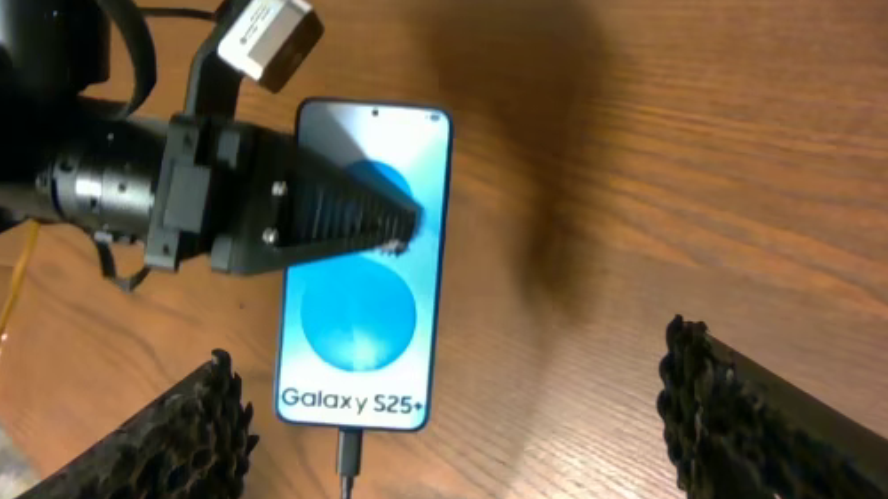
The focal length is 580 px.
The distance from the fingertips to the phone is 18 cm.
